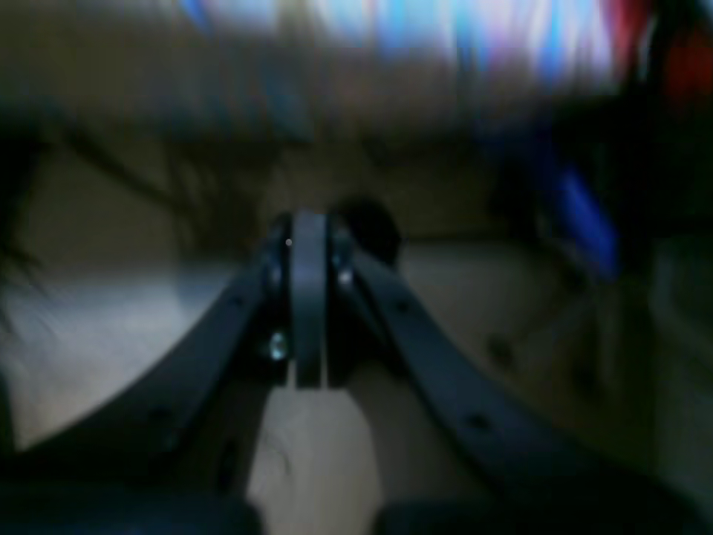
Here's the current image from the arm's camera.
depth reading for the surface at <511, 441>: 6 centimeters
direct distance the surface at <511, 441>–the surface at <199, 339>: 5 centimeters
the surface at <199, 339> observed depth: 7 centimeters
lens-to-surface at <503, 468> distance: 5 centimeters
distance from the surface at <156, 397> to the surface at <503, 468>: 5 centimeters
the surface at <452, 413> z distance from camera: 6 centimeters
